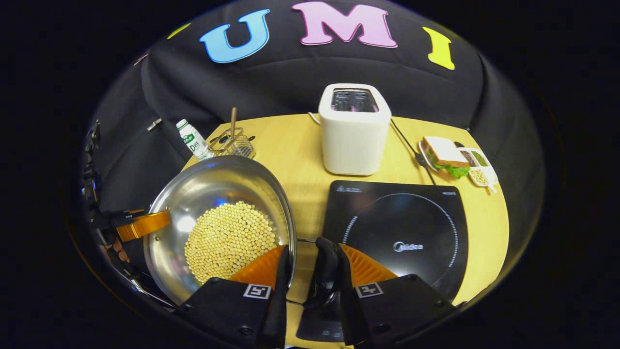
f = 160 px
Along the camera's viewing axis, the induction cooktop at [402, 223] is 21 cm out.
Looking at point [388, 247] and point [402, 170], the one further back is point [402, 170].
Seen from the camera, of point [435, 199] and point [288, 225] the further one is point [435, 199].
